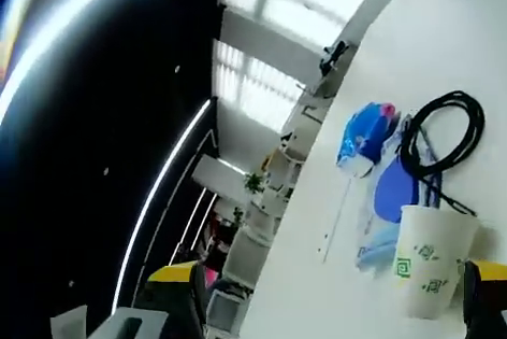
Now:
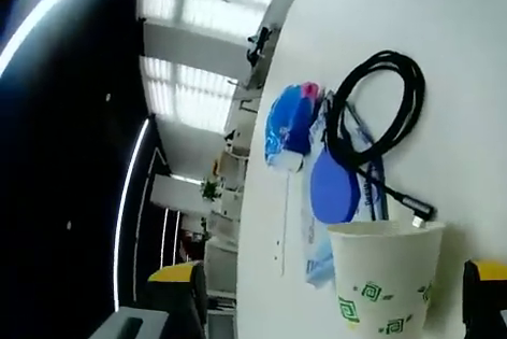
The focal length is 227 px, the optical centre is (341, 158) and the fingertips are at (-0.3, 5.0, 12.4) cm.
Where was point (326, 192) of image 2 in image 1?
[390, 193]
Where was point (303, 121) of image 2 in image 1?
[379, 134]
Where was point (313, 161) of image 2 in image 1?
[383, 168]
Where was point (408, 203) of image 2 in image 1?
[457, 207]
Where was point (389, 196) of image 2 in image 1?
[443, 201]
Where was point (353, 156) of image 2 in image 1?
[419, 169]
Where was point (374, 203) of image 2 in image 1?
[430, 206]
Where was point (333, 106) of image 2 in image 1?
[410, 127]
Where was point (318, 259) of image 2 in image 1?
[371, 246]
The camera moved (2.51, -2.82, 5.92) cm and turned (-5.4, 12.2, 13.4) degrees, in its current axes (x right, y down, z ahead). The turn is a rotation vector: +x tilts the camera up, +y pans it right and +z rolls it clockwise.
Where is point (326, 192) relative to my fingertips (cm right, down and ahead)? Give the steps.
In image 1: (390, 193)
Lens distortion: small
With the camera's turn undone = (390, 193) rotated by (5.4, -12.2, -13.4) degrees = (345, 165)
Shift in y = 165 − 192 = -27 px
Pixels from centre = 165 − 158 = 7 px
Depth = (focal length × move down − pixels from centre × move ahead) ÷ shift = (227 × (-2.82) − 7 × 5.92) ÷ (-27) = (-640.14 − 41.44) ÷ (-27) = -681.58 ÷ (-27) = 25.2 cm
Right of the camera = (x − centre x) × depth ÷ focal length = (326 − 341) × 25.2 ÷ 227 = -1.7 cm
Down from the camera = (y − centre y) × depth ÷ focal length = (192 − 158) × 25.2 ÷ 227 = 3.8 cm
Offset = (right, down, depth) − fingertips = (-1.7, 3.8, 25.2) − (-0.3, 5.0, 12.4) = (-1.4, -1.2, 12.8) cm
Would closing now pinch that exact spot? no
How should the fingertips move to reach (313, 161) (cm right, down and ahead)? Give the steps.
In image 1: (383, 168)
Lens distortion: small
With the camera's turn undone = (383, 168) rotated by (5.4, -12.2, -13.4) degrees = (333, 142)
Shift in x = 333 − 313 = 20 px
Pixels from centre = 333 − 341 = -8 px
Depth = (focal length × move right − pixels from centre × move ahead) ÷ shift = (227 × 2.51 − (-8) × 5.92) ÷ 20 = (569.77 − (-47.36)) ÷ 20 = 617.13 ÷ 20 = 30.9 cm
Right of the camera = (x − centre x) × depth ÷ focal length = (313 − 341) × 30.9 ÷ 227 = -3.8 cm
Down from the camera = (y − centre y) × depth ÷ focal length = (161 − 158) × 30.9 ÷ 227 = 0.4 cm
Offset = (right, down, depth) − fingertips = (-3.8, 0.4, 30.9) − (-0.3, 5.0, 12.4) = (-3.5, -4.6, 18.5) cm
Would closing now pinch that exact spot? no
